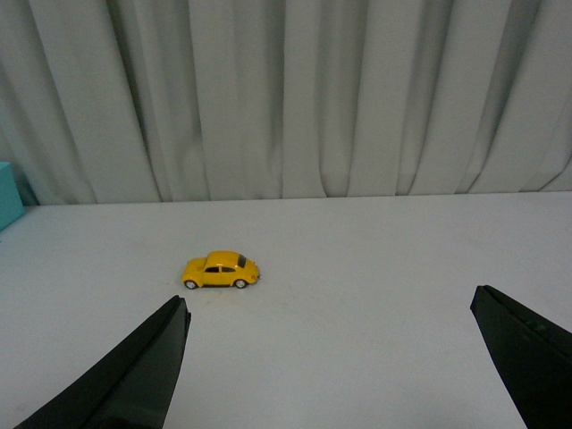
am i right that the spot at (472, 91) is further from camera than the beetle toy at (221, 270)
Reply YES or NO. -> YES
am i right that the spot at (77, 286) is further from camera than the spot at (414, 350)
Reply YES or NO. -> YES
am i right that the spot at (188, 206) is further from camera than the spot at (524, 46)
Reply YES or NO. -> YES
What's the distance to the spot at (517, 94) from the camera position? I need it in mm. -> 561 mm
For this image, determine the depth of the spot at (472, 95). I need it in mm. -> 565 mm
